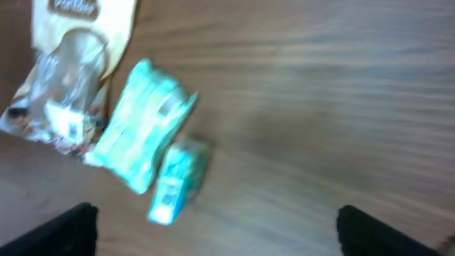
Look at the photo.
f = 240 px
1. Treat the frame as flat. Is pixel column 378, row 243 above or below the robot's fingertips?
below
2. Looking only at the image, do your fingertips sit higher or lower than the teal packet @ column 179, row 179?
lower
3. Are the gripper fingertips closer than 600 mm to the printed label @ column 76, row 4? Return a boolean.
true
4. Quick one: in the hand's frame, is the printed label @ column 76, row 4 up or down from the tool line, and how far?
up 84 mm
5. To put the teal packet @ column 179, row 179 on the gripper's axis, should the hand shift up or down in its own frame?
down
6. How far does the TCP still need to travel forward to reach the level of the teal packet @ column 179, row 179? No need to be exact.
roughly 105 mm
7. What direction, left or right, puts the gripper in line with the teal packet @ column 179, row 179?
left
